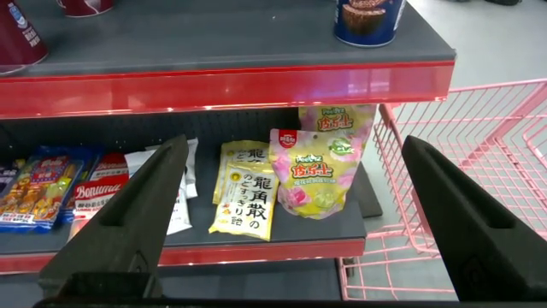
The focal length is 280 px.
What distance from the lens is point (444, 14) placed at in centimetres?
255.3

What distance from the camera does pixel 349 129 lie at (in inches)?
25.40

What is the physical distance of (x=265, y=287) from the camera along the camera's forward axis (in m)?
0.87

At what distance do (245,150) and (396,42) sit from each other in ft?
1.63

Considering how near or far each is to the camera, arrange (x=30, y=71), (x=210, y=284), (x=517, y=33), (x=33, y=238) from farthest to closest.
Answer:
(x=517, y=33) > (x=210, y=284) > (x=33, y=238) > (x=30, y=71)

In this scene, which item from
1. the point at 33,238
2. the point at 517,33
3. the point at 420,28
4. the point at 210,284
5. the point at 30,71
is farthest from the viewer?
the point at 517,33

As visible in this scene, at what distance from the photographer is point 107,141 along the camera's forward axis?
0.74 m

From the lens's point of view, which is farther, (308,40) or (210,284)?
(210,284)

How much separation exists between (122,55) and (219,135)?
0.48m

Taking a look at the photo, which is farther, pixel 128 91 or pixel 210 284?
pixel 210 284

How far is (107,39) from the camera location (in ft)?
0.99

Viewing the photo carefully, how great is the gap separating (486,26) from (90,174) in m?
3.15

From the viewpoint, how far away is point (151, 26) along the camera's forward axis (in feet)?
1.07

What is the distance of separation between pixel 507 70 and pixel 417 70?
241.2cm

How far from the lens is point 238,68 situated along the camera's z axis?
26.6 centimetres

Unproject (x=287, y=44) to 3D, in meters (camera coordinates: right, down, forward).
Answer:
(0.015, -0.117, 0.287)

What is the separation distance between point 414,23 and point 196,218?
1.762 feet

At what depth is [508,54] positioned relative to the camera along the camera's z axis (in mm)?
2132

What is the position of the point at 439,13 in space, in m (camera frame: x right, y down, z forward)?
(1.589, -1.367, 2.580)

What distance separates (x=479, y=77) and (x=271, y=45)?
230.5 centimetres

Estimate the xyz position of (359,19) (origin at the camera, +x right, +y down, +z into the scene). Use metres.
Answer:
(0.085, -0.135, 0.268)

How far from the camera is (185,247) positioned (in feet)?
1.89
